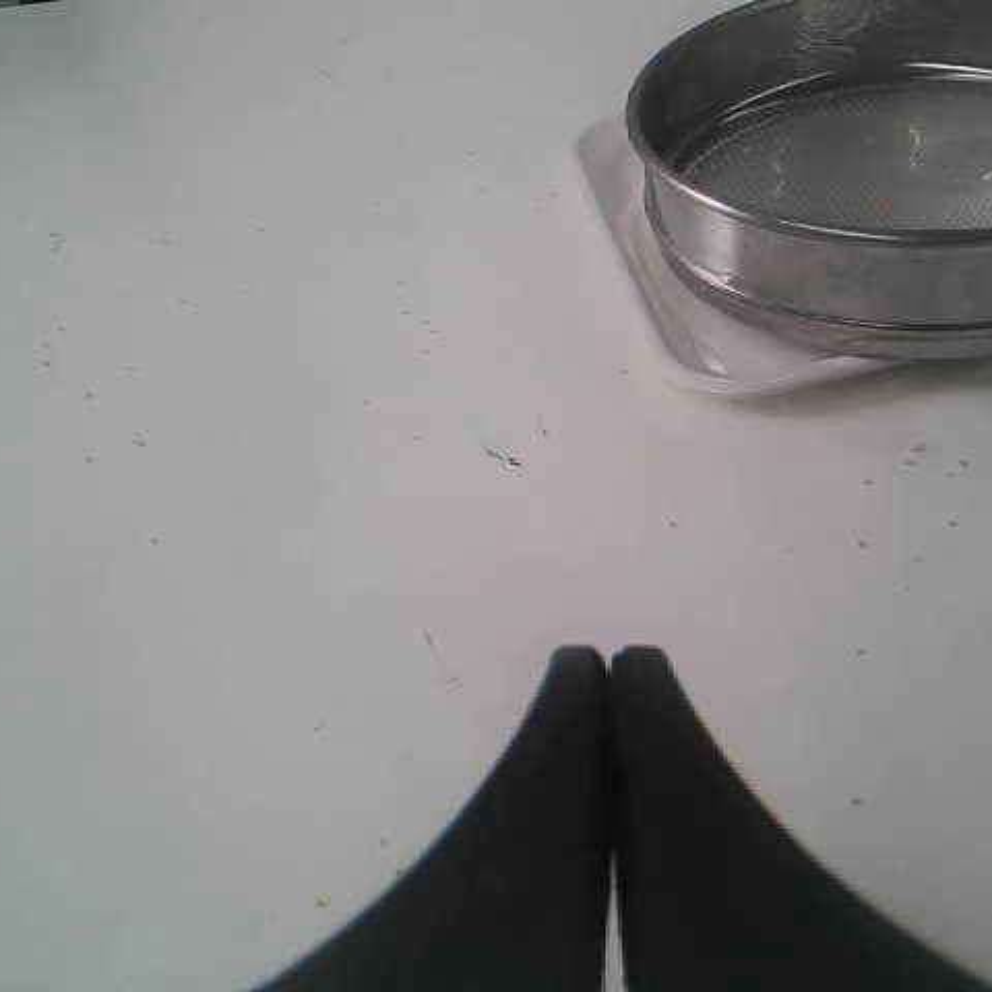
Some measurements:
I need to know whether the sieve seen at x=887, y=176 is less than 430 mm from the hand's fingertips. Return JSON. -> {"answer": true}
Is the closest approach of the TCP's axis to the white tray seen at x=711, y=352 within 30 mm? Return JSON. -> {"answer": false}
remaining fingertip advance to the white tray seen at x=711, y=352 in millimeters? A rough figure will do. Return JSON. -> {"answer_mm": 240}
